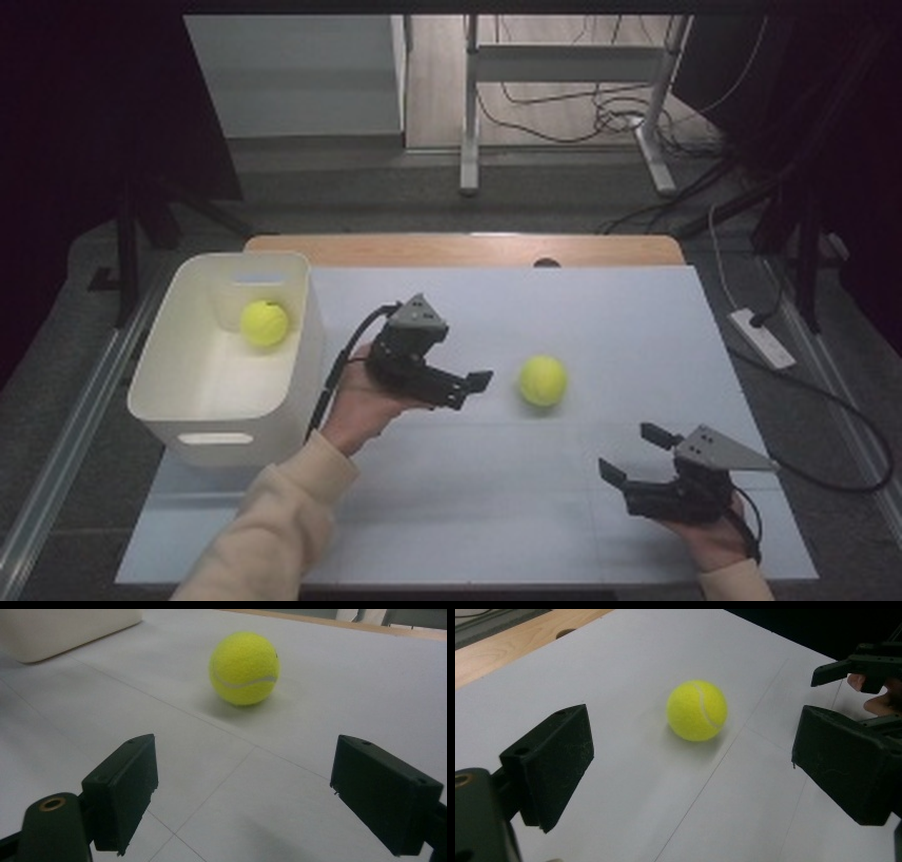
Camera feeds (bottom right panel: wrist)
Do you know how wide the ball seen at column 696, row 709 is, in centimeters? 6.2 centimeters
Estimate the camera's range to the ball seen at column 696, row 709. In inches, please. 8.8 inches
